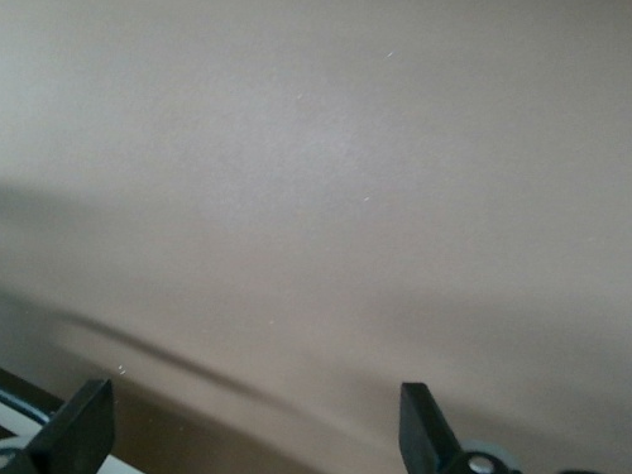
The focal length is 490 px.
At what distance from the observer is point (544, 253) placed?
277mm

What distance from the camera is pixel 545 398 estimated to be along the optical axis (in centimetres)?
27.9

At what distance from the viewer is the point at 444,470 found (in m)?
0.108

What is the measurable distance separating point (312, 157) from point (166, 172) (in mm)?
108

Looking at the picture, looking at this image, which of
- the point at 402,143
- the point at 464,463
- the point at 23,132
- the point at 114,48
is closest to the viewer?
the point at 464,463

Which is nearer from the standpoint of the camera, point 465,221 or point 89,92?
point 465,221

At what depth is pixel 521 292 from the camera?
281 mm

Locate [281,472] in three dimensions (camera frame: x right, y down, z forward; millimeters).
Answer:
(-23, 152, 322)

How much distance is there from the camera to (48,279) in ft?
1.221

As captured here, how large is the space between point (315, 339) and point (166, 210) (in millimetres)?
137

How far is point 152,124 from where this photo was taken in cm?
34.4

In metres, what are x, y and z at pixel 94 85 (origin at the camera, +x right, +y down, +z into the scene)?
(-0.168, -0.115, 0.358)

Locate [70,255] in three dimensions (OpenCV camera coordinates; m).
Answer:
(-0.188, 0.015, 0.366)

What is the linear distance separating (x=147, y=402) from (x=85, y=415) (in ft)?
0.783

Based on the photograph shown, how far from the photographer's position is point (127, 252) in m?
0.351

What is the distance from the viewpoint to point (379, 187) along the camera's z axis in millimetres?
301

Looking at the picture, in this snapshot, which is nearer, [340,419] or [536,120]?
[536,120]

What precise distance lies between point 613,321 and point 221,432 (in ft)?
0.812

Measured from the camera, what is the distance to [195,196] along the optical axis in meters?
0.336

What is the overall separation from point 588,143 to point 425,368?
0.156 m

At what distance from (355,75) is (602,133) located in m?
0.142

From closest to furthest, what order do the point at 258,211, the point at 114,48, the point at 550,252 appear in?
1. the point at 550,252
2. the point at 258,211
3. the point at 114,48
